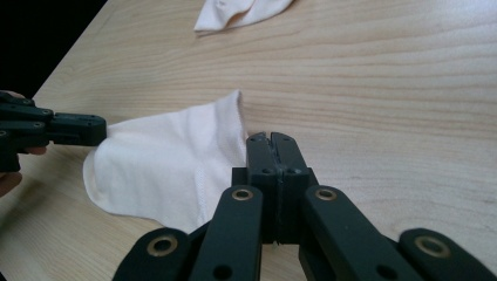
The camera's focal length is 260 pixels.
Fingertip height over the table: 3.5 cm.
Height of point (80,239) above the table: 0.0 cm.
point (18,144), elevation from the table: 5.9 cm.
